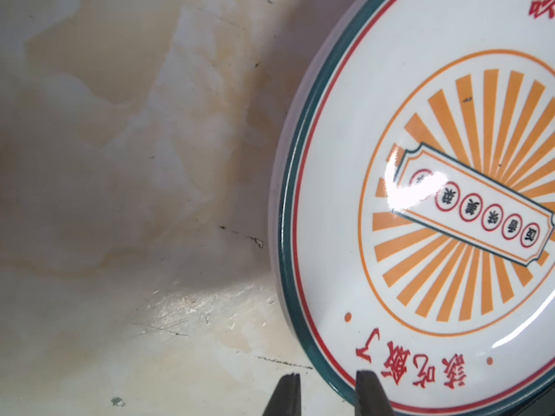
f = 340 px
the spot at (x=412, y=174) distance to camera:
0.12 m
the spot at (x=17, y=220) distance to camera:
0.11 m
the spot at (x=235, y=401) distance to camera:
0.14 m
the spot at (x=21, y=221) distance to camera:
0.11 m
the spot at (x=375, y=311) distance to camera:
0.13 m
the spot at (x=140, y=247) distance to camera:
0.12 m
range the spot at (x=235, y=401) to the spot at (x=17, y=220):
0.10 m
